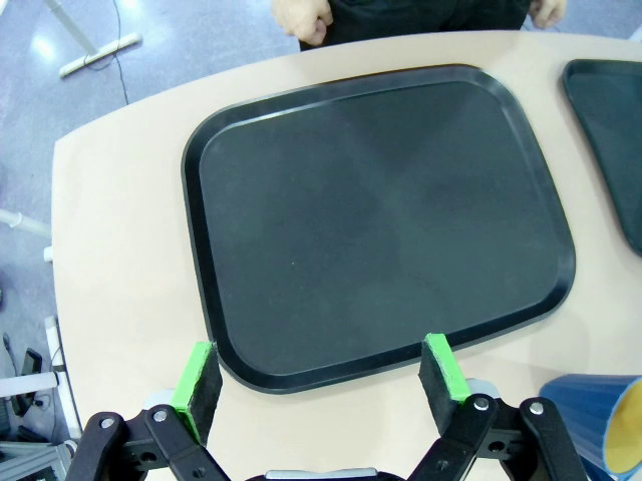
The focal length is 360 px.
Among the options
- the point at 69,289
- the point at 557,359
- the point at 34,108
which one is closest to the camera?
the point at 557,359

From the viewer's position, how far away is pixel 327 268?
0.309 metres

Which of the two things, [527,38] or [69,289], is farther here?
[527,38]

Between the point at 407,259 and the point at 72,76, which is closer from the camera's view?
the point at 407,259

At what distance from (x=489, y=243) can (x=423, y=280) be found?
73 millimetres

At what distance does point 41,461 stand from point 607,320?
1718 mm

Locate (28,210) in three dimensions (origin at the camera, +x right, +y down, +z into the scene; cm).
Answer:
(-141.1, -17.4, 134.5)

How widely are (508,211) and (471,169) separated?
0.053m

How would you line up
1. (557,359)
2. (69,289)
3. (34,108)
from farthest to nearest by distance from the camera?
(34,108) > (69,289) > (557,359)

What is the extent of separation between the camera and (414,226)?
0.313 m

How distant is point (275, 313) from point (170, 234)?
12.6 centimetres

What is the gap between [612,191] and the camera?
30.9 centimetres

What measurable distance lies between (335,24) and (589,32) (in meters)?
2.029

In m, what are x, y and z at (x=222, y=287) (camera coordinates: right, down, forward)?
(-0.086, 0.035, 0.309)

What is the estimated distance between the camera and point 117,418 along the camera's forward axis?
8.7cm

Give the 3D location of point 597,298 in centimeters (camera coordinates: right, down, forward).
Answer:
(28.7, 5.3, 29.6)

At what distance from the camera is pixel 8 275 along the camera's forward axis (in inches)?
51.02

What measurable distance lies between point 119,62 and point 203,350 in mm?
1888

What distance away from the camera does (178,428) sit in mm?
86

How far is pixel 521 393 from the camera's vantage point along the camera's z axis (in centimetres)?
28.3

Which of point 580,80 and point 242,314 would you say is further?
point 580,80

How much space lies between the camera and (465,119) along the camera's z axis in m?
0.332

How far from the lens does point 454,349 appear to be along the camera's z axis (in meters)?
0.281
